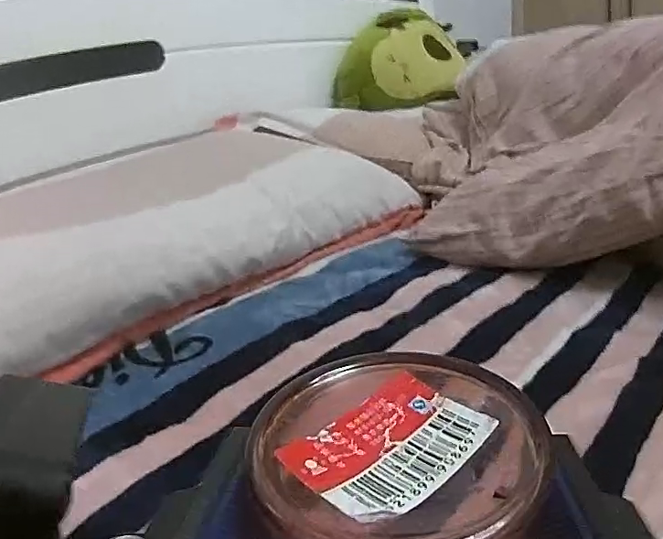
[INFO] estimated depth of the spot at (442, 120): 864 mm.
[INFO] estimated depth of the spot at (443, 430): 102 mm.
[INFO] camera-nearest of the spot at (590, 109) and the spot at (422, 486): The spot at (422, 486).
